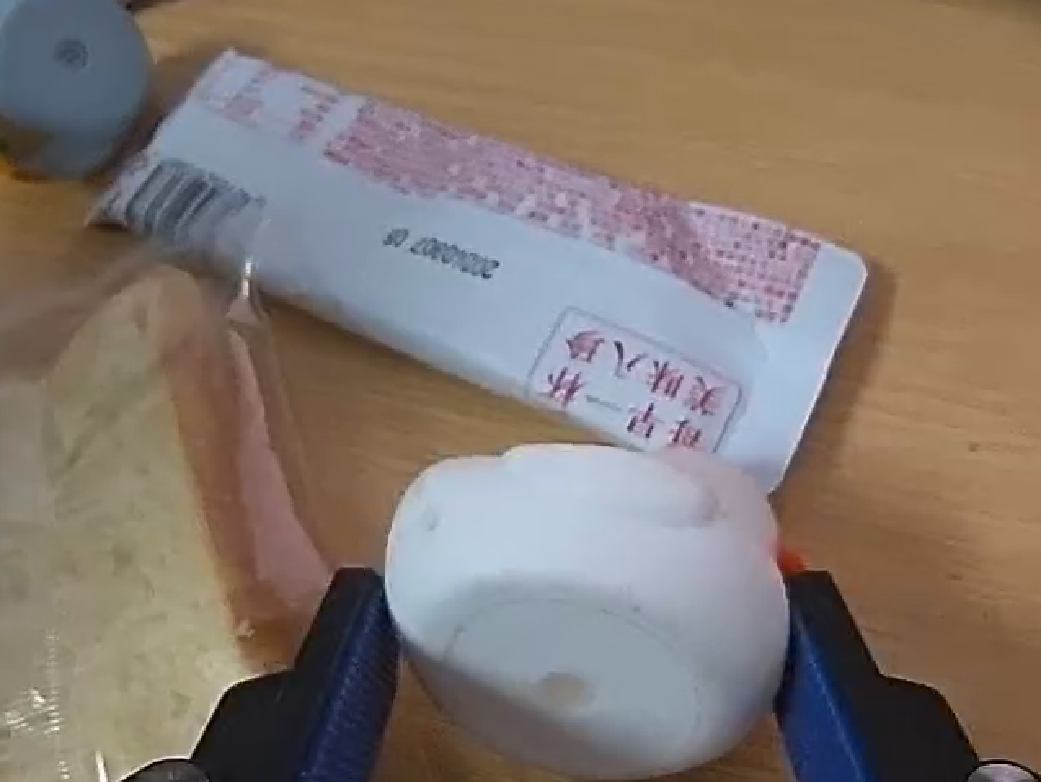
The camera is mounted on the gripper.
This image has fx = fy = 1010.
(1) Across, is the white rubber duck bigger than 0.03 m? Answer yes or no.
Solution: yes
